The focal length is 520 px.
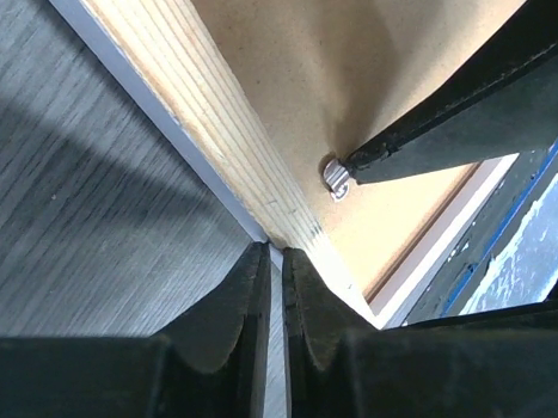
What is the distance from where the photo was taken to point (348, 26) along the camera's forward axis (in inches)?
5.35

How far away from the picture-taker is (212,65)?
10.1 cm

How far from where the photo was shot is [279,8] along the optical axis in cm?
11.6

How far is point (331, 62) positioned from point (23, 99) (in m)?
0.078

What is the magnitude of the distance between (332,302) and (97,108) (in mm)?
62

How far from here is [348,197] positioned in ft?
0.594

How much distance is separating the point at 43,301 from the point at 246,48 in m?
0.076

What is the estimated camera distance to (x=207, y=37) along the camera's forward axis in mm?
98

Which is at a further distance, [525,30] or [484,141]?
[484,141]

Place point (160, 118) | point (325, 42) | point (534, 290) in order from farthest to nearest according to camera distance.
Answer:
point (534, 290)
point (325, 42)
point (160, 118)

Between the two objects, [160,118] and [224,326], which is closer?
[224,326]

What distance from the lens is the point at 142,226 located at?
0.433ft

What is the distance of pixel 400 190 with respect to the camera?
209 millimetres

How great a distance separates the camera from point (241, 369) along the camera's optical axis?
72mm

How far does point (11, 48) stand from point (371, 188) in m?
0.130

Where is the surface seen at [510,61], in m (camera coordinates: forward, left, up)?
(0.120, -0.055, 0.035)

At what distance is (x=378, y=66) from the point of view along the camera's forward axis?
154mm

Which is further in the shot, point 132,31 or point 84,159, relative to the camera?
point 84,159

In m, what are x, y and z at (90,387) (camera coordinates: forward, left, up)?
(0.032, 0.012, -0.011)

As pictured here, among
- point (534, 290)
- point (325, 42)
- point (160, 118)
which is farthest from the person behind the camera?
point (534, 290)

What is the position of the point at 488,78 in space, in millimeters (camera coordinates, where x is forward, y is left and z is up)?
(125, -51, 32)

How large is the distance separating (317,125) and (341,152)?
0.062 feet

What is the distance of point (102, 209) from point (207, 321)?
47mm
